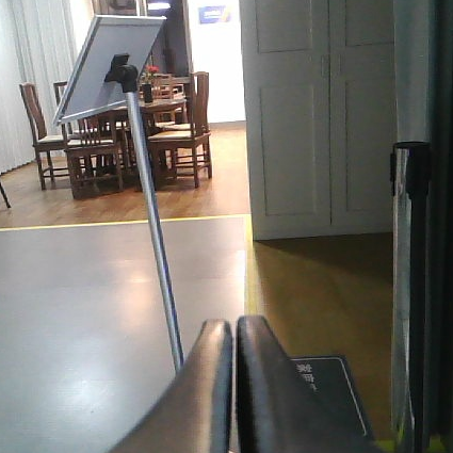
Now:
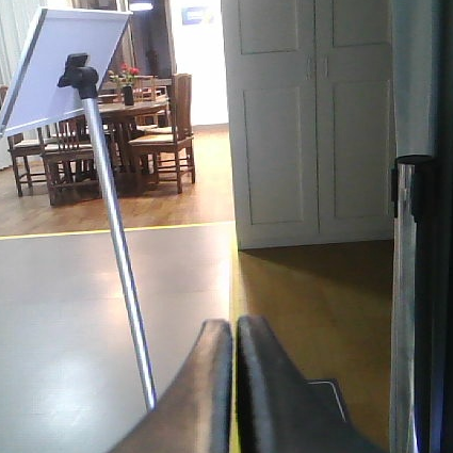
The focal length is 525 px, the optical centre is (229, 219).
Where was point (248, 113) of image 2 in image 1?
[264, 109]
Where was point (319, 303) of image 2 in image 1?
[330, 289]
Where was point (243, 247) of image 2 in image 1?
[258, 238]
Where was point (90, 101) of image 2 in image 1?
[130, 95]
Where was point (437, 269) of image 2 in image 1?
[432, 244]
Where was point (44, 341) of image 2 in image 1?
[72, 320]
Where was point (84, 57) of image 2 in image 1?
[126, 56]
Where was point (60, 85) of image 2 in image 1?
[106, 81]
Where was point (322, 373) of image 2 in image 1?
[331, 350]
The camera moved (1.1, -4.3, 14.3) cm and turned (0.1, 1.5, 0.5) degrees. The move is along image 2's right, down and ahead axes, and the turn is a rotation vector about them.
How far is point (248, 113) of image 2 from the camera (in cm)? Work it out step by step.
Match in image 1: (264, 109)
Lens distortion: small
Corrected for the turn = (264, 109) rotated by (-0.1, -1.5, -0.5) degrees = (249, 110)
Disparity in y = 110 - 113 = -3 px, too small to triangulate
Estimated depth: about 284.0 cm
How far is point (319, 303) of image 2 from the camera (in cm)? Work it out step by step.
Match in image 1: (330, 289)
Lens distortion: small
Corrected for the turn = (330, 289) rotated by (-0.1, -1.5, -0.5) degrees = (316, 289)
Disparity in y = 289 - 303 = -14 px
Pixels from centre = 289 - 219 = 70 px
Depth = (focal length * move down - pixels from centre * move ahead) / disparity = (525 * (-4.3) - 70 * 14.3) / (-14) = (-2257.5 - 1001) / (-14) = -3258.5 / (-14) = 232.8 cm
